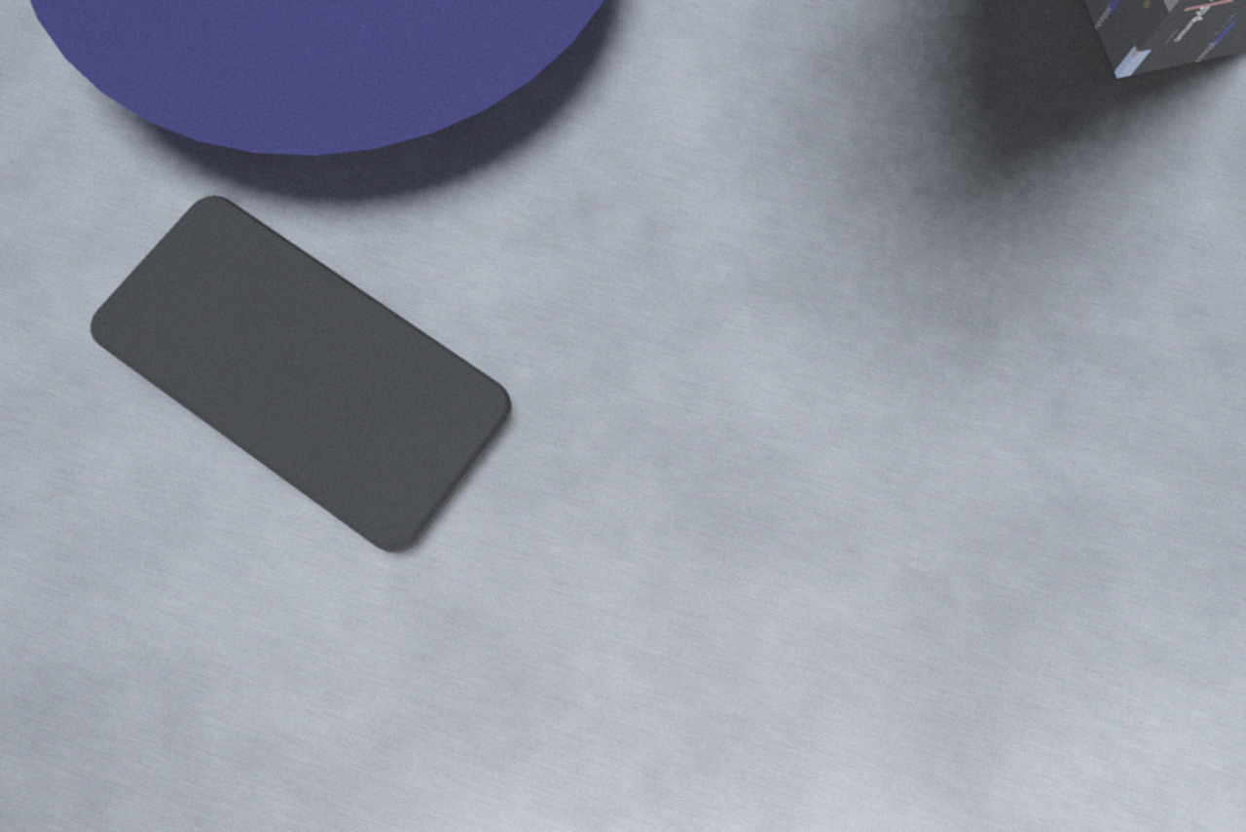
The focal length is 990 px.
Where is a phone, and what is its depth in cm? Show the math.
Location: (304, 371)
Endpoints: (148, 254), (462, 482)
Apparent size = √((462 - 148)² + (482 - 254)²) = 388 px
Real size ≈ 15.3 cm
Depth = focal length · real size / apparent size = 990 · 15.3 / 388 = 39.0 cm
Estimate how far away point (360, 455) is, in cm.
36.1
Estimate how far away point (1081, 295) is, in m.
0.39
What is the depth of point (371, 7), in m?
0.42
